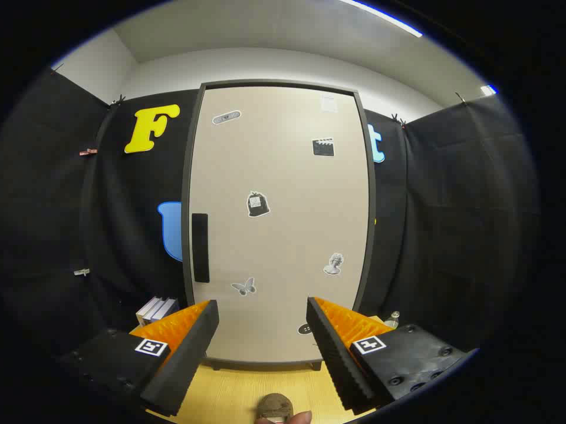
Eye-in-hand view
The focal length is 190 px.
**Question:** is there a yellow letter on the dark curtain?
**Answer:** yes, a yellow letter f is hanging on the dark curtain.

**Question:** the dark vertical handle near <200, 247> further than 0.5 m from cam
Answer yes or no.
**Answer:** No

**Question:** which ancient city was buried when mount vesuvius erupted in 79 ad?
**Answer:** pompeii was buried by the eruption, along with nearby herculaneum.

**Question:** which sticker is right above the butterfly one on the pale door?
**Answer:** the dark bag-like sticker

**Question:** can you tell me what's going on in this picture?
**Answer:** a fisheye view from a gripper with orange-and-black jaws faces a pale door panel with a dark frame and several stickers, with black curtains on both sides.

